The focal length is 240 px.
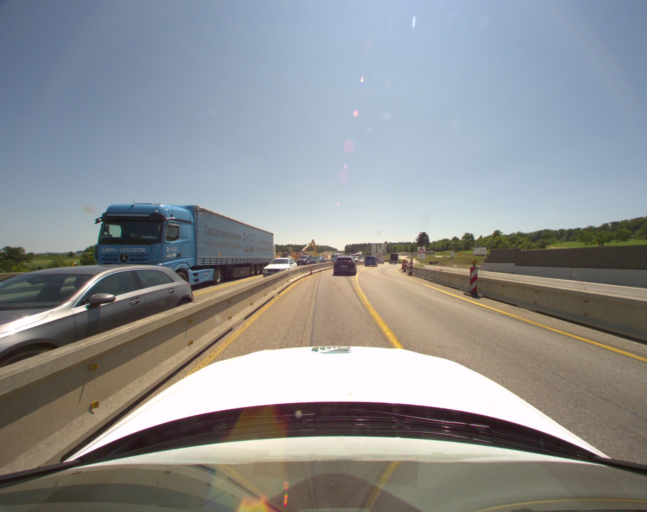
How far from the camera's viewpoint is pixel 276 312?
6635mm

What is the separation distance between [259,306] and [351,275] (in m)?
12.6

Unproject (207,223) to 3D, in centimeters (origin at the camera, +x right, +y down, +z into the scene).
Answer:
(-636, -163, 1273)

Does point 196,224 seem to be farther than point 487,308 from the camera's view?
Yes

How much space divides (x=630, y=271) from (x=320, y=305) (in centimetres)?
4461

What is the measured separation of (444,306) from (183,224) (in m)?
10.7

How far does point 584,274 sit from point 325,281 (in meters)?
43.8

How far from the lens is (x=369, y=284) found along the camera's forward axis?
526 inches

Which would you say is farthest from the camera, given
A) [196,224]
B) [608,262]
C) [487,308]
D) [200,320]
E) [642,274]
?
[608,262]

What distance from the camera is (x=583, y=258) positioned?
1425 inches

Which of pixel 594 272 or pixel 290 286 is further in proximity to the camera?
pixel 594 272

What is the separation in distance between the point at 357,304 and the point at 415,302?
1.98 m

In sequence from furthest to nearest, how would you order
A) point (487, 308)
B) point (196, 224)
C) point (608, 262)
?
point (608, 262), point (196, 224), point (487, 308)

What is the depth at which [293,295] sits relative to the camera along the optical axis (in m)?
9.35

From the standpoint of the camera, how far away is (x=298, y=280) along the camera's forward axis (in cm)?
1544

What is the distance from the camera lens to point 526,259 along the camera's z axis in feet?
154

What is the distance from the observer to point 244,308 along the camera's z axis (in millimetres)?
6097

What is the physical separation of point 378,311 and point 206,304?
4.32 metres

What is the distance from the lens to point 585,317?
5.69 meters

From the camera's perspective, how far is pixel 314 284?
1281cm

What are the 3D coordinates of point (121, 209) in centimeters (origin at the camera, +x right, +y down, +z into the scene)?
(-806, -174, 945)

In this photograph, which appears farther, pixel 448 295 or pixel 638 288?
pixel 638 288

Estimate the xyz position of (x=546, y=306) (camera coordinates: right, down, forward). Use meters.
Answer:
(6.17, 1.44, 6.84)
